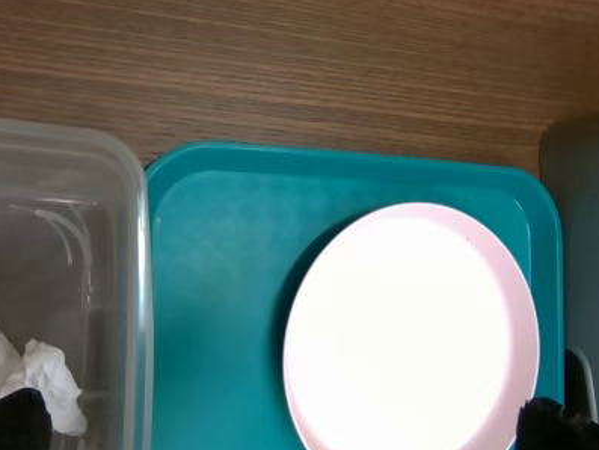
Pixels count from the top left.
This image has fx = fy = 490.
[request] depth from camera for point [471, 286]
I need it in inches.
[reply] 13.5 inches.
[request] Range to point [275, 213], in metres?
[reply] 0.300 metres.
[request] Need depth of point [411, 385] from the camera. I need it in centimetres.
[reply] 32.2 centimetres.
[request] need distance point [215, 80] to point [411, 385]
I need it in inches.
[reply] 9.1 inches.
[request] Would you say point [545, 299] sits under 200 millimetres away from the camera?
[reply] No.
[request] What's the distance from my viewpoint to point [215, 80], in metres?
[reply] 0.297 metres.
